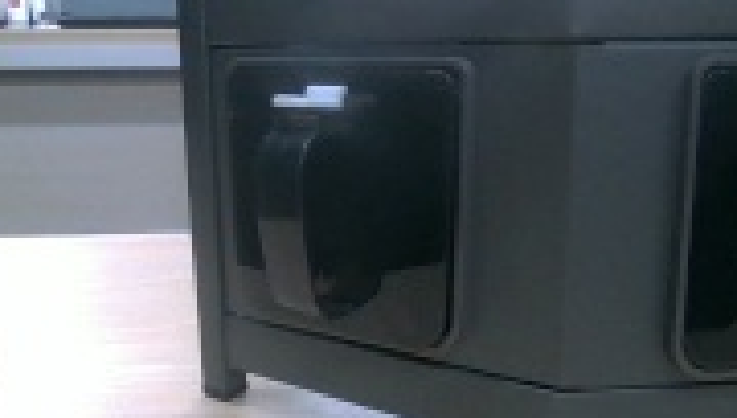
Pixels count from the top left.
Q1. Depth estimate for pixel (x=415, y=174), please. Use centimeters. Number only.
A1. 27.9

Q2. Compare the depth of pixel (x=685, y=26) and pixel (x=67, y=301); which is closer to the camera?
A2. pixel (x=685, y=26)

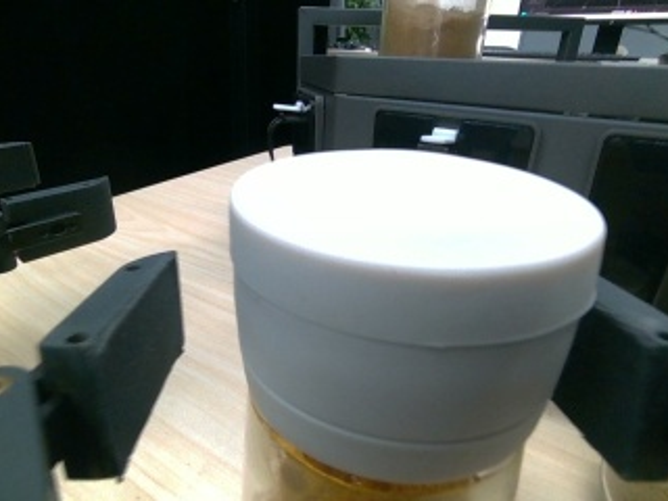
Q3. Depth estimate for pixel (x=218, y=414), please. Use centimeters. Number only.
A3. 24.7

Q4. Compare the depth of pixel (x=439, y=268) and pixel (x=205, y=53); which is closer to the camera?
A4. pixel (x=439, y=268)

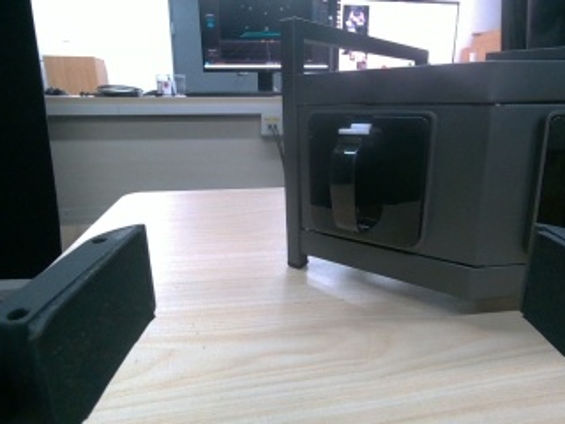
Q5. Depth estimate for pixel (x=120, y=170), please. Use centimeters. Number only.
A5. 155.4

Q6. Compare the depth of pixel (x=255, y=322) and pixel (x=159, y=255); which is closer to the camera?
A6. pixel (x=255, y=322)

